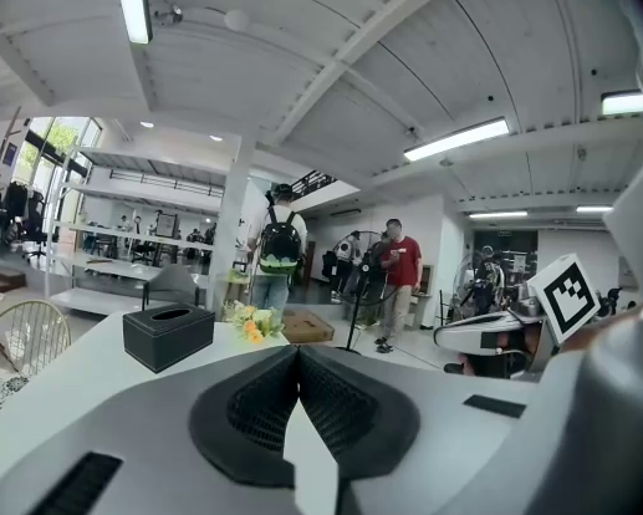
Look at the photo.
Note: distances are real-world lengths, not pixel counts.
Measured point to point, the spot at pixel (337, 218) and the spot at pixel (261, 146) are 3.39 metres apart.
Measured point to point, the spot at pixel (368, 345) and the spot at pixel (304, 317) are 0.99 metres apart.
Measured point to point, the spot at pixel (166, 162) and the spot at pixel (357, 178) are 2.99 metres apart.
